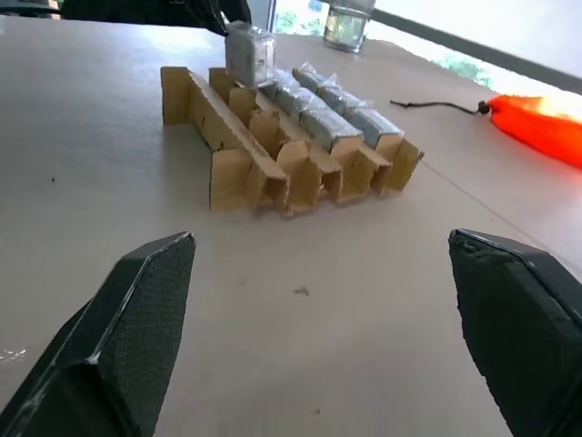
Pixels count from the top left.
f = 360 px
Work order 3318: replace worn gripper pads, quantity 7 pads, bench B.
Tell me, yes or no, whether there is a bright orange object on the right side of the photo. Yes, there is.
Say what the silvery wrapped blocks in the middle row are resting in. In the cardboard divider
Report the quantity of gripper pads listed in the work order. The work order lists 7 pads.
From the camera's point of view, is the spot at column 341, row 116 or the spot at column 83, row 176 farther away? spot at column 341, row 116
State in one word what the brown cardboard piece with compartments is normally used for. Organizing
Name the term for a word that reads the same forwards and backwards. A word that reads the same in both directions is called a palindrome.
